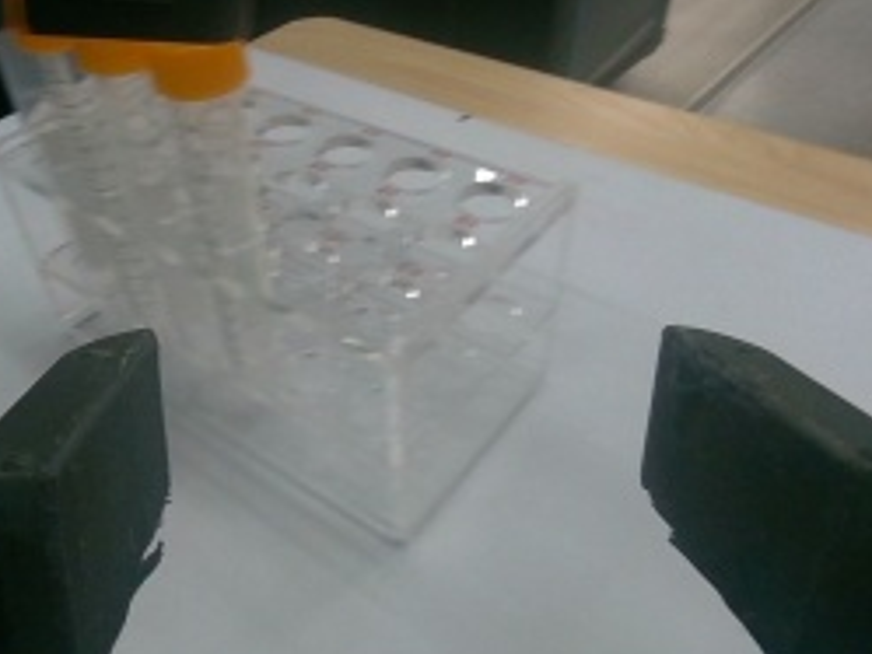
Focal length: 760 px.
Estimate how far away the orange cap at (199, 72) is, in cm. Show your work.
Physical span: about 1.9 cm
Endpoints: (156, 74), (247, 70)
Span in the image = sqrt((247 - 156)^2 + (74 - 70)^2) = 91 px
Depth = focal length * physical span / span in the image = 760 * 1.9 / 91 = 15.9 cm
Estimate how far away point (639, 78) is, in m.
1.877
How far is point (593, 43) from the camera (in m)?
1.526
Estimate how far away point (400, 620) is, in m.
0.194
